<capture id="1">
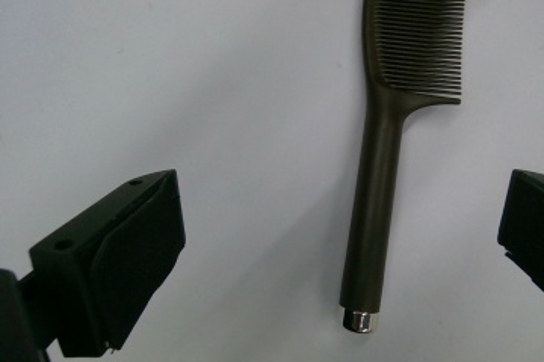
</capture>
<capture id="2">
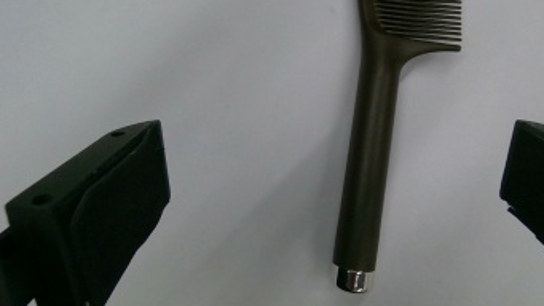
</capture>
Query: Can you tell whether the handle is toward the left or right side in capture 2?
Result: Right.
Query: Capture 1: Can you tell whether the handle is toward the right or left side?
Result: Right.
